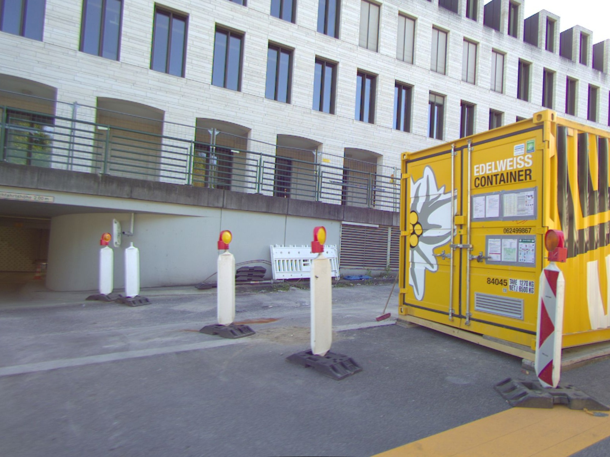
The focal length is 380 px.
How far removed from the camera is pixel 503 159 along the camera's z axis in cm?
461

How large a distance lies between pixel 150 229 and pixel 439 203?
7.56 metres

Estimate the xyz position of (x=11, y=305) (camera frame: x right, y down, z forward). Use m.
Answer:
(-6.00, 1.52, 7.80)

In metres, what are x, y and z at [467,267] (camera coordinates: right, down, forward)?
(2.21, 0.51, 5.04)

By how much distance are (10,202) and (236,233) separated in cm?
521

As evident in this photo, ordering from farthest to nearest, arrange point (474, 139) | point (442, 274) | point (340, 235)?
point (340, 235) → point (442, 274) → point (474, 139)

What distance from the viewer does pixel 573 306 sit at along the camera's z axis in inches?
174

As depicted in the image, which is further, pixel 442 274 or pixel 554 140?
pixel 442 274

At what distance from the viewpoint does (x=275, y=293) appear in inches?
374

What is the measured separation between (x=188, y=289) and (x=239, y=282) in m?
1.39

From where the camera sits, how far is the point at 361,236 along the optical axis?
12760 mm

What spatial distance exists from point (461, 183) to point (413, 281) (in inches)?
65.8

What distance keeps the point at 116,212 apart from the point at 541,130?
31.9 ft

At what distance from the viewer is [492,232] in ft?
15.5

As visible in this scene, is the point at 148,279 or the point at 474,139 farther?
the point at 148,279

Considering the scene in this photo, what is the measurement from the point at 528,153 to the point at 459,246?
4.73 feet

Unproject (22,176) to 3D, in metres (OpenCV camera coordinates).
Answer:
(-6.24, -1.11, 8.46)

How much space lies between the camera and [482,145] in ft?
16.0

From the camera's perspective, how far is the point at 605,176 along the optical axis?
4.72 metres

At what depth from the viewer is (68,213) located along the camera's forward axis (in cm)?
1055

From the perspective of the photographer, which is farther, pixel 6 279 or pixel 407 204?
pixel 6 279

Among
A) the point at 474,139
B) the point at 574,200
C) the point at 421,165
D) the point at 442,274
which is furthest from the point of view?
the point at 421,165

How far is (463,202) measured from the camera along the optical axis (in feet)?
16.9
